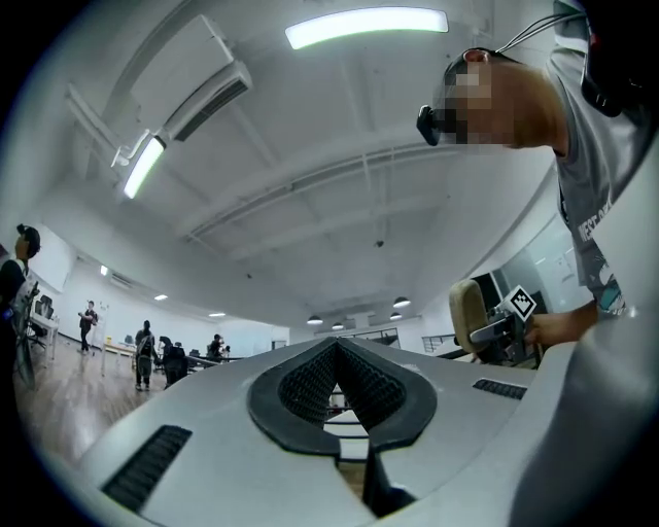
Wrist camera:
Question: For this image, determine the depth of pixel column 431, row 253.
Answer: The camera is 15.7 ft from pixel column 431, row 253.

Question: Please compute the straight-line distance between pixel column 207, row 289 and pixel column 315, row 248.
Answer: ~10.9 ft

Question: Guess how far pixel column 212, row 307 is from the lens.
Answer: Depth: 12.0 ft.

Question: I want to know how far pixel column 447, row 214 is from the camera.
Answer: 10.8 ft.

Question: Given pixel column 407, row 277 and pixel column 277, row 200, return the one farther from the camera.
Answer: The farther one is pixel column 407, row 277.

Question: Estimate the camera's range to pixel column 315, row 248.
Answer: That's 14.6 ft.

Question: the depth at pixel column 207, row 289?
Answer: 11.8 ft.

